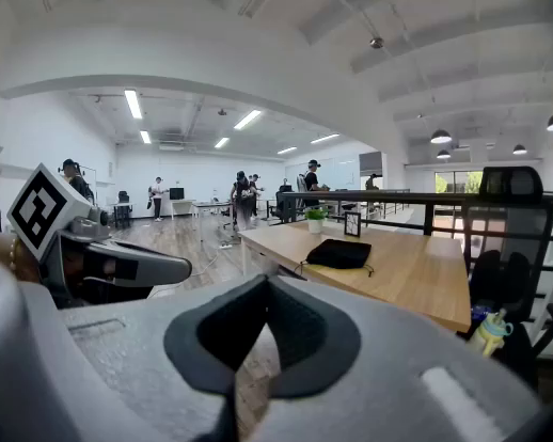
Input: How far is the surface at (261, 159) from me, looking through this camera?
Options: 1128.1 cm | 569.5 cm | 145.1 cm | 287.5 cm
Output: 569.5 cm
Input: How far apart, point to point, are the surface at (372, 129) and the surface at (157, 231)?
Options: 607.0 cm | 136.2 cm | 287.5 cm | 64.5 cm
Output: 607.0 cm
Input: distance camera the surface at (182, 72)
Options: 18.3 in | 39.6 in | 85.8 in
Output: 39.6 in
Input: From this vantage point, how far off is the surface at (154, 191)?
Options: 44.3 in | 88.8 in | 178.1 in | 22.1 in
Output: 178.1 in
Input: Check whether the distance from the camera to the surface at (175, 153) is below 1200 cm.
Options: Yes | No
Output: Yes
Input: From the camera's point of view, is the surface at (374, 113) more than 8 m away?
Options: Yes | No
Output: No
